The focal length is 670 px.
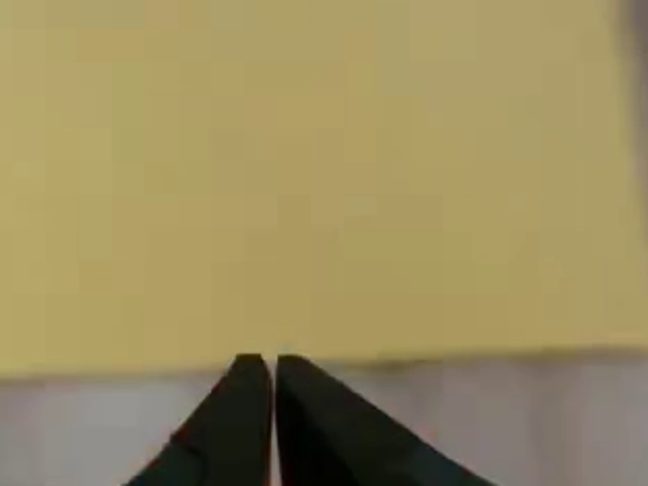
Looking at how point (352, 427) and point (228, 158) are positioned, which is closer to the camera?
point (352, 427)

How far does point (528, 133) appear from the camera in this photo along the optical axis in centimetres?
24.1

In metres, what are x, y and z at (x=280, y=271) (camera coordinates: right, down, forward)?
(-0.015, 0.010, 0.222)

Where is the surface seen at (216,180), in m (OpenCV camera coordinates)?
(-0.037, -0.021, 0.226)

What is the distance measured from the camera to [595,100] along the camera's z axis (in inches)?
9.68

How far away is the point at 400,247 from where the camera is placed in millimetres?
228

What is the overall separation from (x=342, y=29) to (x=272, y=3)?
2.7 cm

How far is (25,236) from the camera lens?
21.5cm

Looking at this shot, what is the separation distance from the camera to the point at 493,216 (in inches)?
9.19

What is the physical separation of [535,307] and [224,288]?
0.101 m

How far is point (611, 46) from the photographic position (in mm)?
251

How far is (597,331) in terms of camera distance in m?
0.229

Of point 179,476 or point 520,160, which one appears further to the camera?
point 520,160

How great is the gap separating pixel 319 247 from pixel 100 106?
0.091 m

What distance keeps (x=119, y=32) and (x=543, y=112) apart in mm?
150

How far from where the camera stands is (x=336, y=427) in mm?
78

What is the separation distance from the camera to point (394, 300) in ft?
0.735

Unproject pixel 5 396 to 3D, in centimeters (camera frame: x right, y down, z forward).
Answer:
(-10.4, 5.0, 20.4)

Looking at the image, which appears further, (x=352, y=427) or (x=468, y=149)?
(x=468, y=149)

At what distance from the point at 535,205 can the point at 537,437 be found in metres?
0.075

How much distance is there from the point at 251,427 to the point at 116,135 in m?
0.174
